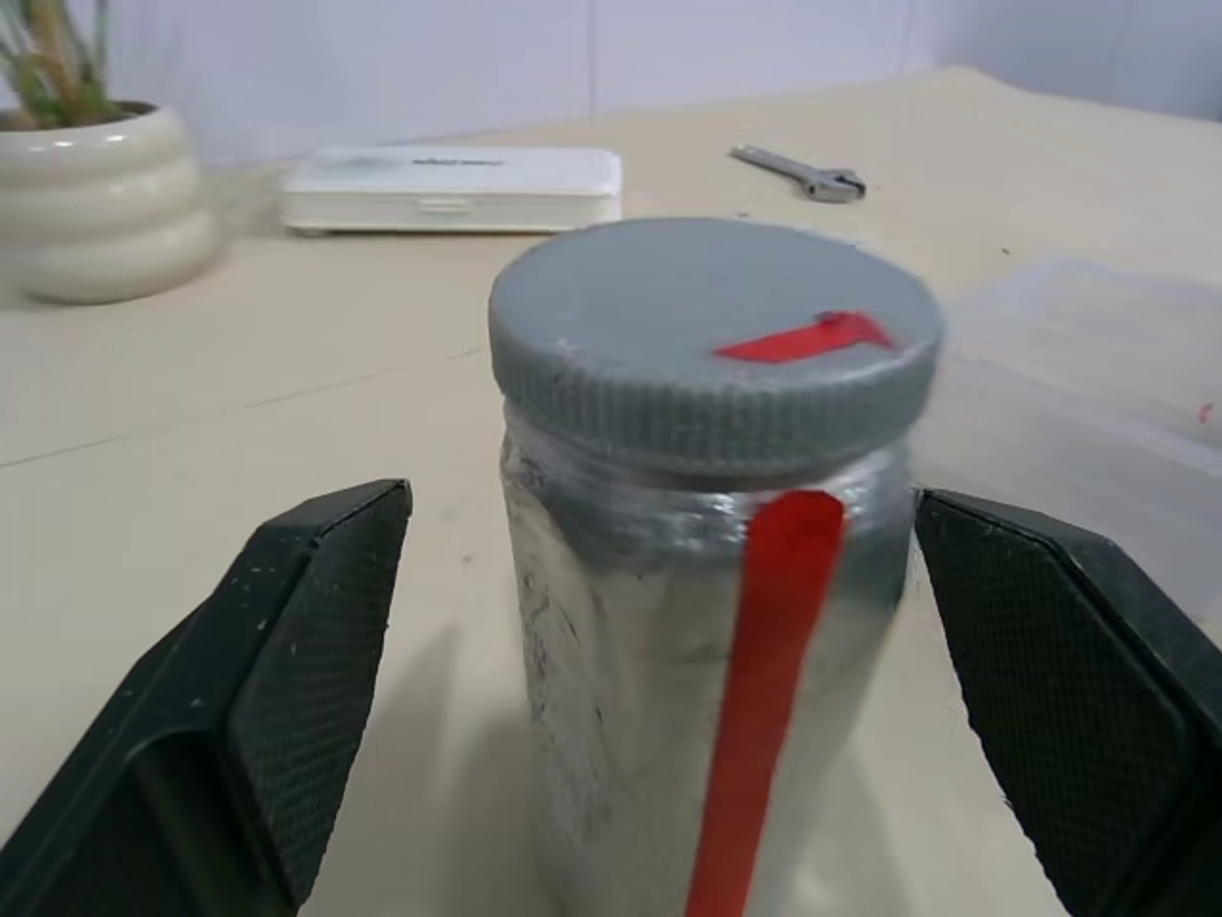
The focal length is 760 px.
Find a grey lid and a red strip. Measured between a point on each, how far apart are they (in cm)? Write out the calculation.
Grey lid: pixel (613, 316), depth ≈ 7.0 cm
Red strip: pixel (837, 329), depth ≈ 6.7 cm
Offset in the image plane ≈ 2.0 cm
Depth offset = 7.0 - 6.7 = 0.3 cm
Straight-line distance = √(offset in the image plane² + depth offset²) = √(2.0² + 0.3²) = 2.0 cm
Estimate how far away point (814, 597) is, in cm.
6.8
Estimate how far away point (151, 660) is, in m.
0.062
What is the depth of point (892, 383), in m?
0.064
